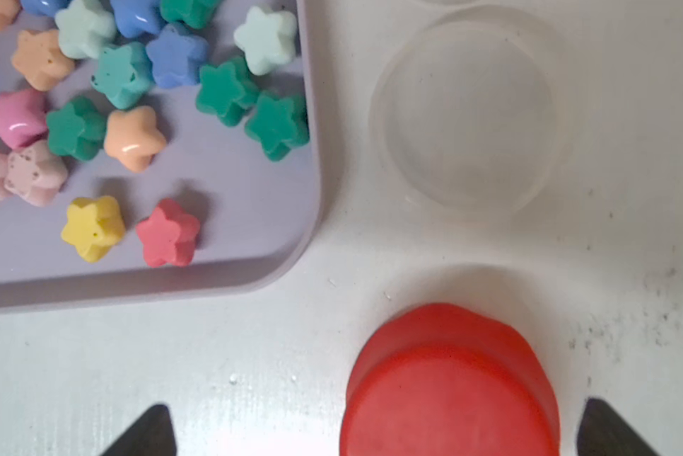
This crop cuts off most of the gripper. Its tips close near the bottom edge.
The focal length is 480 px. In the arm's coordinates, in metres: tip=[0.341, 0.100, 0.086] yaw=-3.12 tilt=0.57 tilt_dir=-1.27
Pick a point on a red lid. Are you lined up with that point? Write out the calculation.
Red lid: pixel (449, 441)
Going straight down, the gripper lands at: (396, 354)
Error right in the picture ≈ 0.015 m
Error up in the picture ≈ -0.023 m
Picture right, in the arm's axes = (cos(yaw), sin(yaw)) = (cos(-3.12), sin(-3.12)) = (-1.000, -0.022)
Picture up, in the arm's axes = (-sin(yaw), cos(yaw)) = (0.022, -1.000)
Move = error right × picture right + error up × picture up = 0.015 × (-1.000, -0.022) + (-0.023) × (0.022, -1.000) = (-0.016, 0.023) m
New position = tip + move = (0.341, 0.100) + (-0.016, 0.023) = (0.325, 0.123) m
Length of the move = √((-0.016)² + 0.023²) = 0.028 m
Lined up (within 0.02 m)? 0.028 ≥ 0.02, so no
